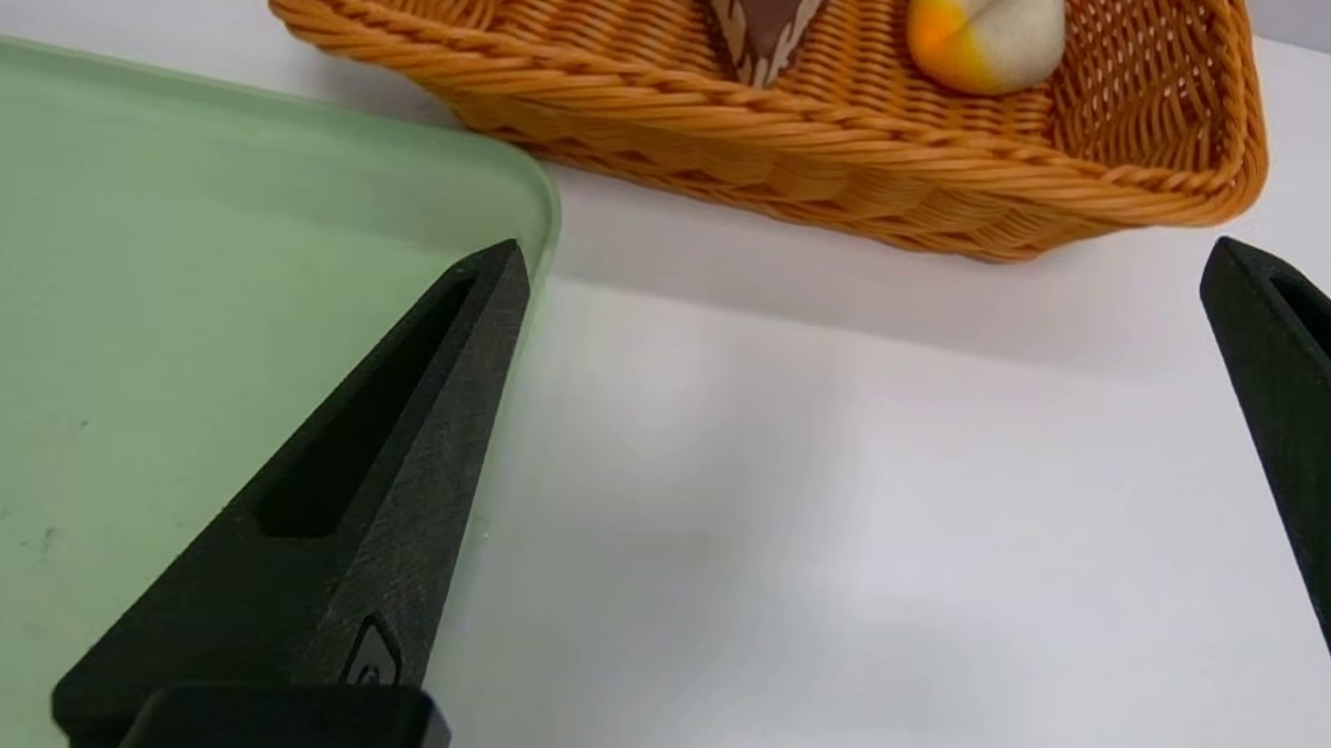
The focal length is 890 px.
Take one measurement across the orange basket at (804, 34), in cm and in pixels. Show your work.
Physical span ≈ 28.5 cm
Opposite edges: (296, 34), (1248, 34)
Span in the image = 1248 - 296 = 952 px
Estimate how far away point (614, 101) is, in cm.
23.8
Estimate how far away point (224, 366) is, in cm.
26.8
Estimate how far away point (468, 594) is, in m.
0.25
